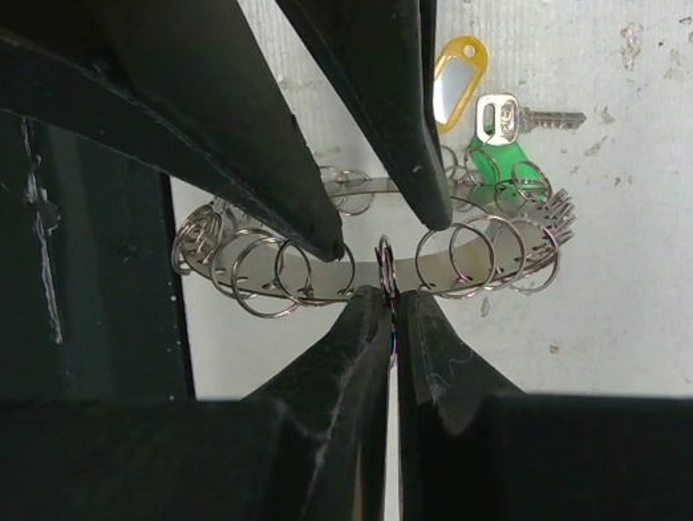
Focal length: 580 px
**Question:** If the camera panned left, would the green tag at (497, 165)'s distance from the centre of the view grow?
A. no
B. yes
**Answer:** B. yes

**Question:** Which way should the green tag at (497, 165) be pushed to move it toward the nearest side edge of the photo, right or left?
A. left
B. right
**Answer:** B. right

